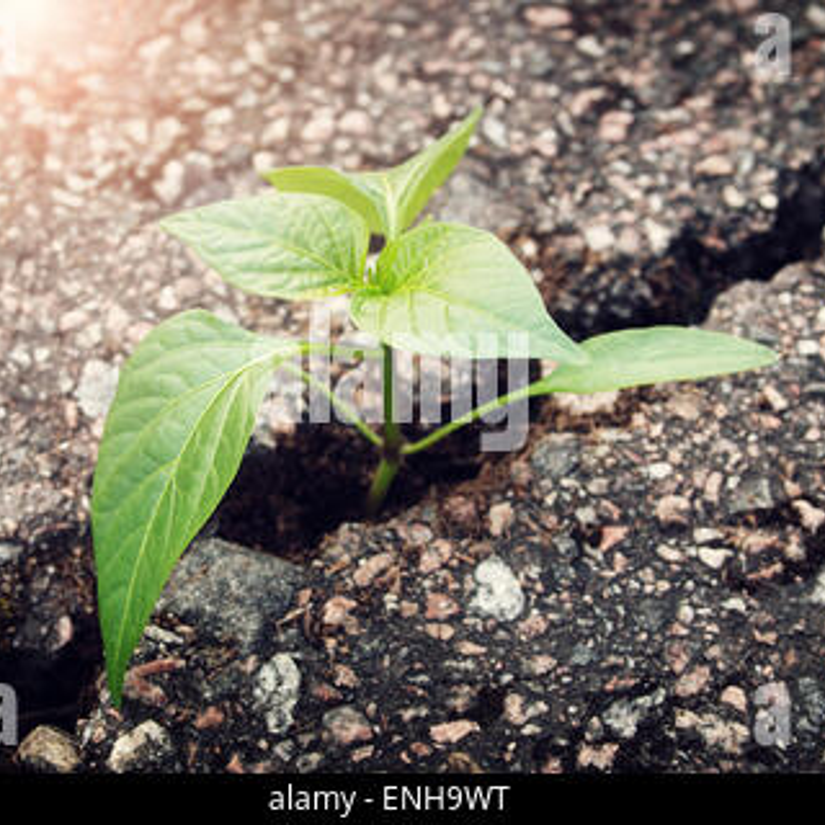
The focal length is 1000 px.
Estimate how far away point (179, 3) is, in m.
0.233
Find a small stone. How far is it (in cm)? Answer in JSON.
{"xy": [230, 591], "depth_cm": 16.4}
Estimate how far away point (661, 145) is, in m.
0.210
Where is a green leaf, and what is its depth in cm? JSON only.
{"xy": [168, 460], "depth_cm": 13.8}
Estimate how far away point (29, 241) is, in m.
0.201
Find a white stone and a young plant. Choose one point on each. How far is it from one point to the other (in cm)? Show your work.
White stone: pixel (277, 692), depth ≈ 15.5 cm
Young plant: pixel (385, 302), depth ≈ 13.6 cm
Difference in the image plane ≈ 6.1 cm
Depth difference = 15.5 − 13.6 = 1.9 cm
Straight-line distance = √(difference in the image plane² + depth difference²) = √(6.1² + 1.9²) = 6.4 cm
